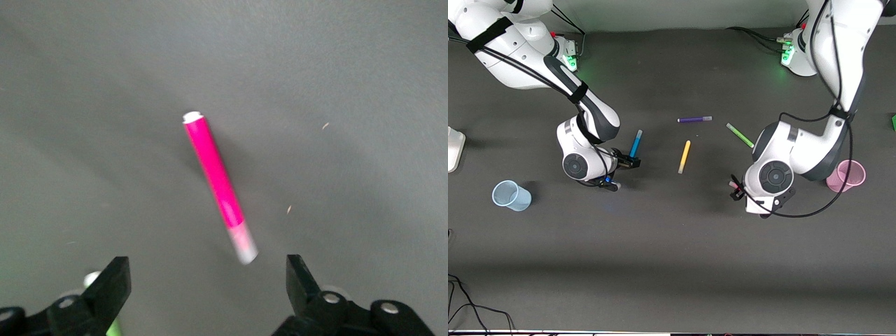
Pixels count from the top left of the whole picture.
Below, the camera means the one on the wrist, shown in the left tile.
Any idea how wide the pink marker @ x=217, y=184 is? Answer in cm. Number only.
1.7

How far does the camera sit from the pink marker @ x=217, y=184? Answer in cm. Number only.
21.6

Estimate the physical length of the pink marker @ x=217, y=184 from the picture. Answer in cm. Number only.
14.3

